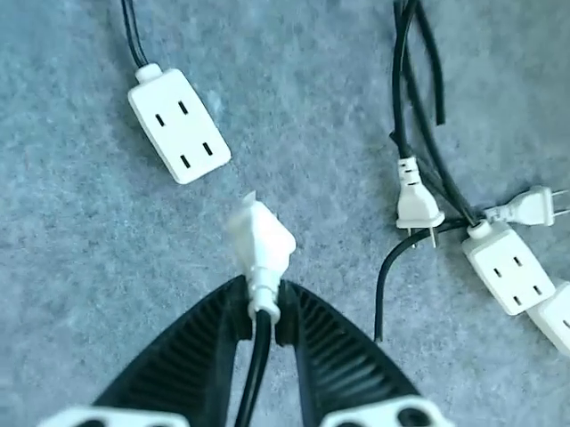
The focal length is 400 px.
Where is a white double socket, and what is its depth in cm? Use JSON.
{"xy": [179, 124], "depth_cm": 18.5}
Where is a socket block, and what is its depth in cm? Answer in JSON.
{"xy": [509, 268], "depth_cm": 22.3}
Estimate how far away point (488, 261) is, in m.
0.223
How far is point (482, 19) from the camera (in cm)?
23.0
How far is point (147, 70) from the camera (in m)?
0.186
